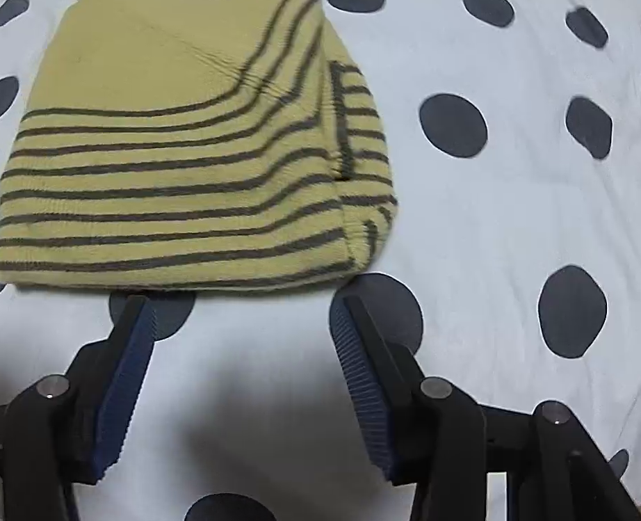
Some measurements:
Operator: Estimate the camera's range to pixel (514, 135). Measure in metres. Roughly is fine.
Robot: roughly 0.31 m
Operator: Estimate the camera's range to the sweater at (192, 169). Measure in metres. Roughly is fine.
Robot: roughly 0.24 m
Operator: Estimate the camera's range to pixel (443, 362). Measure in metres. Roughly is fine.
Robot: roughly 0.25 m
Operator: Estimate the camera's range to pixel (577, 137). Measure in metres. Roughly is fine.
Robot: roughly 0.31 m
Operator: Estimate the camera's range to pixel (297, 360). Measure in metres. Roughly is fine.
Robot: roughly 0.25 m
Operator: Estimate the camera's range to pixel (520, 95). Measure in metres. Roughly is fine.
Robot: roughly 0.32 m
